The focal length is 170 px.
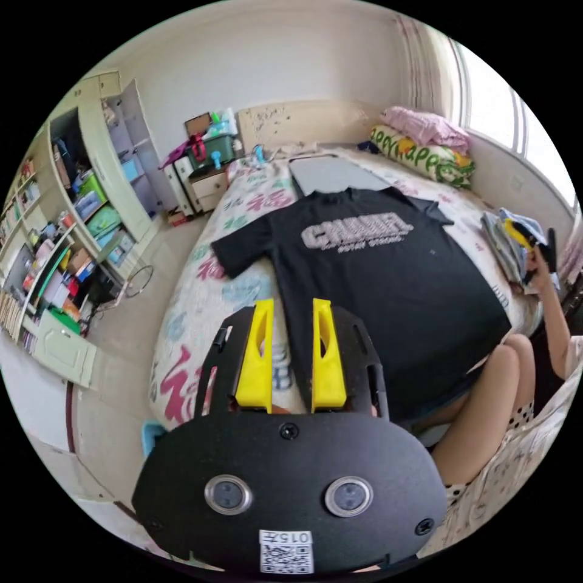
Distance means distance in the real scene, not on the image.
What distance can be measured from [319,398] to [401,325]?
32.9cm

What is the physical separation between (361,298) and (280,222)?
1.322 feet

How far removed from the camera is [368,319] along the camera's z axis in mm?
333

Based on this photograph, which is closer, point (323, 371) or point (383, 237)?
point (323, 371)

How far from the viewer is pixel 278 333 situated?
0.354 meters

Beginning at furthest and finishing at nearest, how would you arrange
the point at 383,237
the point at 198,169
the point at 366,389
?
1. the point at 198,169
2. the point at 383,237
3. the point at 366,389

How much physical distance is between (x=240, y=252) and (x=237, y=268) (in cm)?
6.7

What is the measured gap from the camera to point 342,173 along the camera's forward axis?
847mm

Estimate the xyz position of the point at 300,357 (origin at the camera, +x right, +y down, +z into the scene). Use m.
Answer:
(0.012, 0.114, 0.309)

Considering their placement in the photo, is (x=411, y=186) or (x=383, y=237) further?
(x=411, y=186)

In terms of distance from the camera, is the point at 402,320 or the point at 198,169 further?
the point at 198,169

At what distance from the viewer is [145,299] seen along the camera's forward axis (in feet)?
3.996

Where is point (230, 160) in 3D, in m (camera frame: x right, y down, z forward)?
(-0.716, -1.534, 1.462)

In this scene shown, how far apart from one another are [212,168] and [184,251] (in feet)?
3.158

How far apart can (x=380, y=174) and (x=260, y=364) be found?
129.3 centimetres

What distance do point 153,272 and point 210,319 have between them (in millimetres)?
1657

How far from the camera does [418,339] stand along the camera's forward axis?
0.287m

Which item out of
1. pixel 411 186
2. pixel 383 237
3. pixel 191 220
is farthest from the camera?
pixel 191 220

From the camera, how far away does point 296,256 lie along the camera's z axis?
1.540ft

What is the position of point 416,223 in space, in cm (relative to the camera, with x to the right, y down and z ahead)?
(44.7, -26.6, 49.1)

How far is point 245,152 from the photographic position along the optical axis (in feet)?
5.034

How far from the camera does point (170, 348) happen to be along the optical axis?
13.42 inches

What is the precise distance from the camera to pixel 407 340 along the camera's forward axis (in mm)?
292
